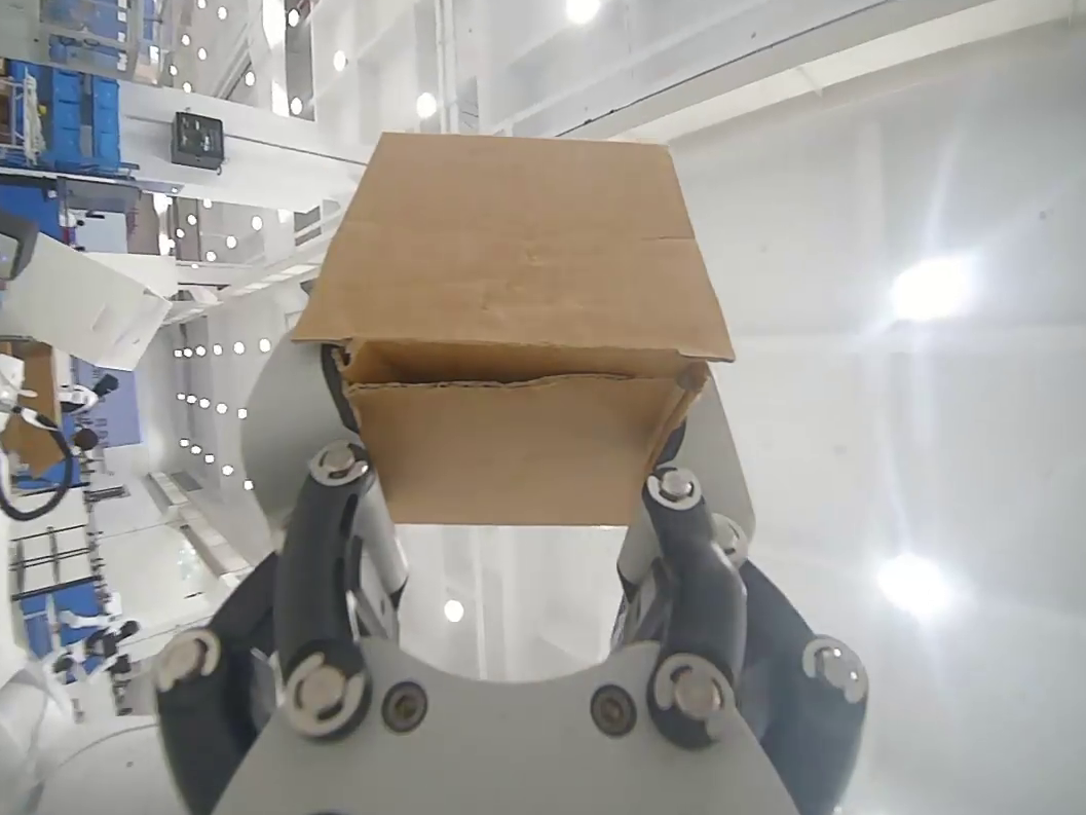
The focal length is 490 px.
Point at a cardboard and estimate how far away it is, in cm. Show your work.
Pixel: (519, 303)
Edges: (297, 325), (729, 338)
Apparent size = √((729 - 297)² + (338 - 325)²) = 432 px
Physical size ≈ 8.6 cm
Depth = focal length · physical size / apparent size = 490 · 8.6 / 432 = 9.8 cm
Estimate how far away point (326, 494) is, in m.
0.083
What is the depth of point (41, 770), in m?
0.351
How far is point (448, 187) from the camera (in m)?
0.123
